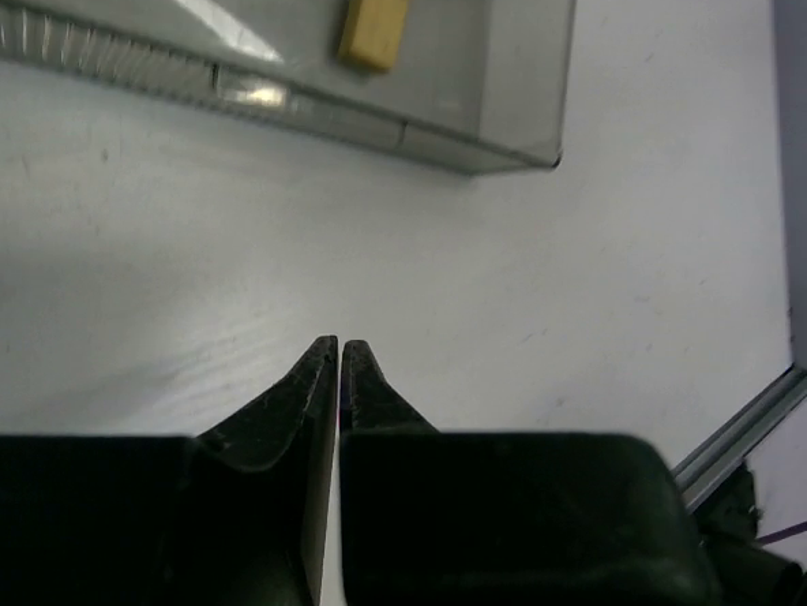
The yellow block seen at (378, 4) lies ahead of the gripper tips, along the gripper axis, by 14.5 cm.
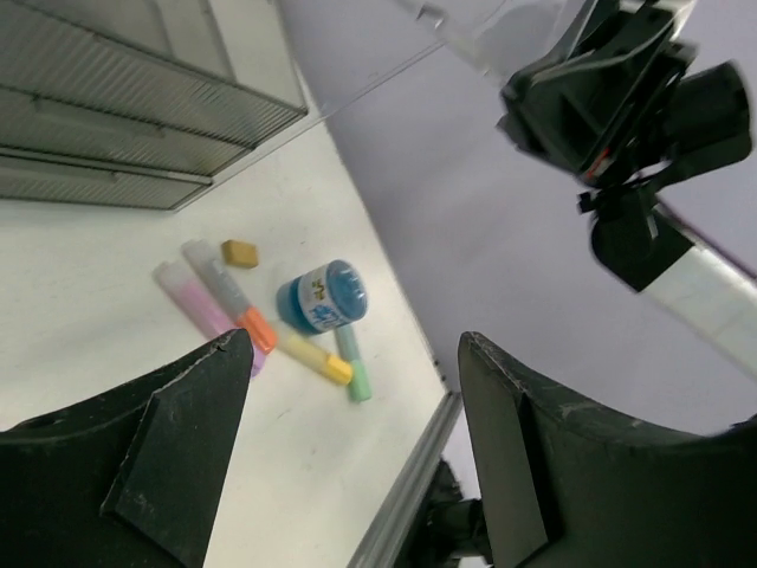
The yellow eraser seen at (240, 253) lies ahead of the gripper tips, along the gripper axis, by 22.0 cm.
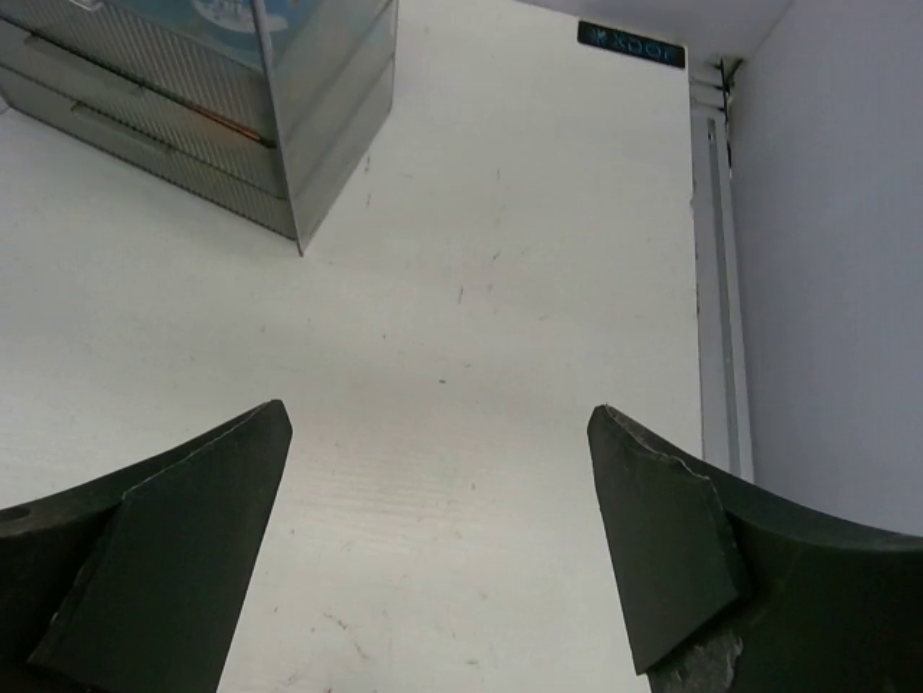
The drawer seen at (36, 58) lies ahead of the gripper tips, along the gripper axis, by 26.9 cm.
